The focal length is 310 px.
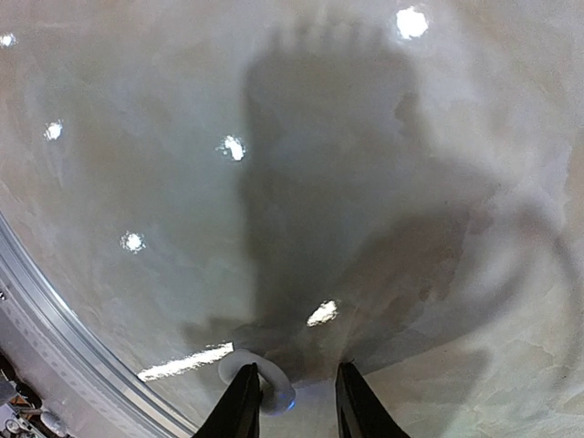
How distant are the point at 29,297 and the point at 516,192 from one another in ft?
0.774

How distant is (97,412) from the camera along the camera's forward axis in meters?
0.206

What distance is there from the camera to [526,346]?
7.4 cm

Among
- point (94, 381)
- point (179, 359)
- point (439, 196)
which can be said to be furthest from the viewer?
point (94, 381)

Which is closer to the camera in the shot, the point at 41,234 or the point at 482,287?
the point at 482,287

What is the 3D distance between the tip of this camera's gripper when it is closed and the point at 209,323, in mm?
34

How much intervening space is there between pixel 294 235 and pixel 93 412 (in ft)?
0.962

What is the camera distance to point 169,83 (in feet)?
0.215

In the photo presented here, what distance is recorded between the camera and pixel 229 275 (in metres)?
0.086

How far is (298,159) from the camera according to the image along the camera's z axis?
0.067 m

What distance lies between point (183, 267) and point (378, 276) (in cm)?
5.6

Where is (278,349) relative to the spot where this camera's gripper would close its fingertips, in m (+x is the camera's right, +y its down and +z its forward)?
(-0.006, -0.010, 0.002)

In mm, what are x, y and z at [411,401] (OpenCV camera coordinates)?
(43, 68, 95)

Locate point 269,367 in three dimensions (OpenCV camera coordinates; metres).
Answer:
(-0.008, 0.051, 0.097)

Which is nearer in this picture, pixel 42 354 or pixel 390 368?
pixel 390 368

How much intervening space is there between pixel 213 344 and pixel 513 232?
0.100m

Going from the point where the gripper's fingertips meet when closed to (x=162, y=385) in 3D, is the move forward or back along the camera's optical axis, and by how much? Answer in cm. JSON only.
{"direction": "forward", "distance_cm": 3.9}

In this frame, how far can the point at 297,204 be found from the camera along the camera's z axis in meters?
0.072

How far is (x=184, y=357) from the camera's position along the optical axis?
0.112m

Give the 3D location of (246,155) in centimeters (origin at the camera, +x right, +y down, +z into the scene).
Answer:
(-1.1, -1.4, 6.9)

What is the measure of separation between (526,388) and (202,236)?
12.7 cm

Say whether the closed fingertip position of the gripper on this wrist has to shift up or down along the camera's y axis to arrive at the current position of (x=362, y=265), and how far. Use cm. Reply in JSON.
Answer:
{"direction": "up", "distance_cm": 4.1}

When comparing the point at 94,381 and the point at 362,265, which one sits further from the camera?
the point at 94,381

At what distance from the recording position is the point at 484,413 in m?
0.091

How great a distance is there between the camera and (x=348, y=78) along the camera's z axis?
0.057m

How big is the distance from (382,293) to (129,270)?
3.27 inches

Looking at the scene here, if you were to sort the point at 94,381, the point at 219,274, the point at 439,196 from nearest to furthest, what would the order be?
the point at 439,196
the point at 219,274
the point at 94,381
